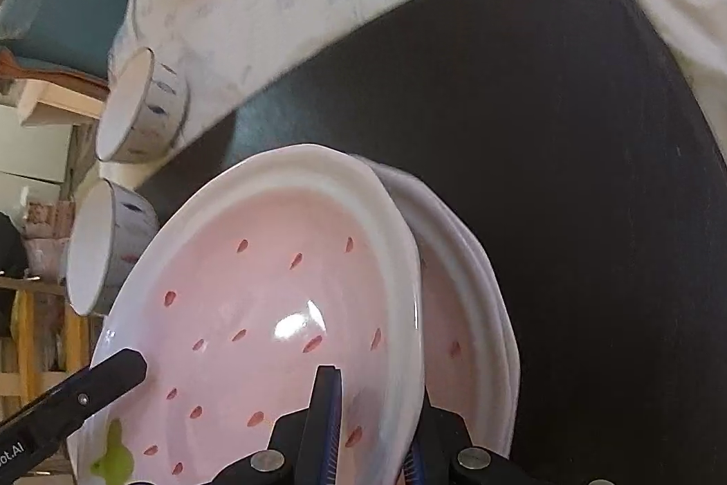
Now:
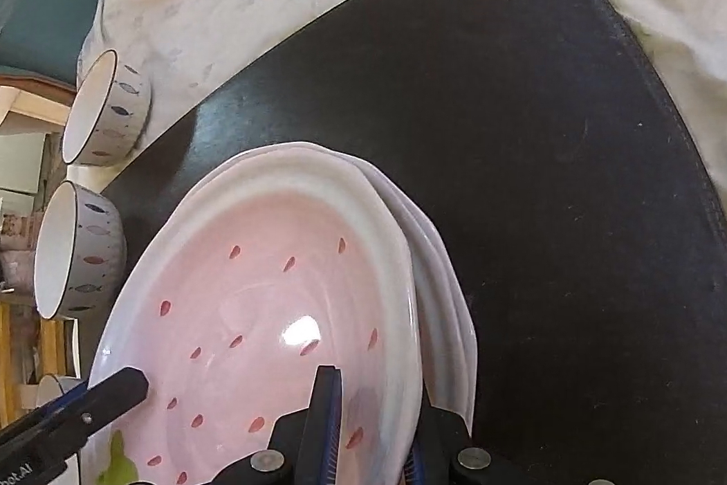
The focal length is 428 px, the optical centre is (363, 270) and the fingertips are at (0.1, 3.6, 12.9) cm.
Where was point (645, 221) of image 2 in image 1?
[677, 243]
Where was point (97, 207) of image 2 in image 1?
[134, 207]
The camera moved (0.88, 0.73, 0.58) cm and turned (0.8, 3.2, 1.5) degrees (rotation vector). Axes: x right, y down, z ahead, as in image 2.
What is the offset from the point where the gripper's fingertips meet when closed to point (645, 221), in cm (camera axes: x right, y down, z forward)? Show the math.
In image 1: (677, 243)
Lens distortion: too large to triangulate
Estimated depth ≈ 12.9 cm
Right of the camera ≈ 10.2 cm
Down from the camera ≈ -1.8 cm
Offset = (right, down, depth) − fingertips = (10.2, -1.8, 12.9) − (0.1, 3.6, 12.9) = (10.1, -5.4, 0.0) cm
Would closing now pinch that exact spot? no
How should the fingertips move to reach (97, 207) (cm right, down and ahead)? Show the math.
In image 1: (134, 207)
Lens distortion: too large to triangulate
Estimated depth ≈ 27.4 cm
Right of the camera ≈ -20.0 cm
Down from the camera ≈ -4.7 cm
Offset = (right, down, depth) − fingertips = (-20.0, -4.7, 27.4) − (0.1, 3.6, 12.9) = (-20.1, -8.3, 14.5) cm
Would closing now pinch that exact spot? no
